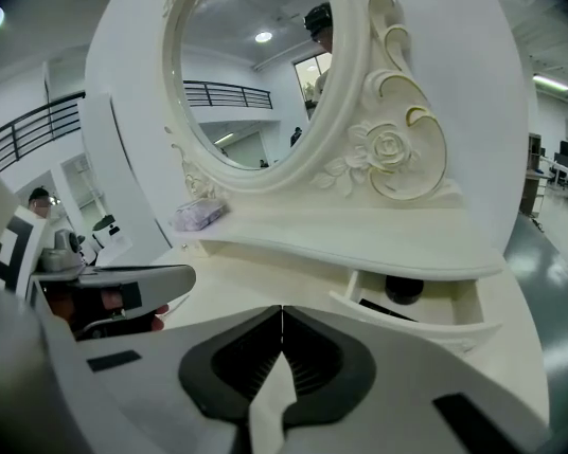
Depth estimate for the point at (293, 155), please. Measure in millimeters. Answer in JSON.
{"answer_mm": 256}
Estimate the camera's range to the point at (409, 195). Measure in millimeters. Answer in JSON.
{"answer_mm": 200}
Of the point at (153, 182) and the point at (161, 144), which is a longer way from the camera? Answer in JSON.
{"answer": "point at (153, 182)"}
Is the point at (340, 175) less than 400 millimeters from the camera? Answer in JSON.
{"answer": true}
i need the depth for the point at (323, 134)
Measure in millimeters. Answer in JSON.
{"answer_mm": 215}
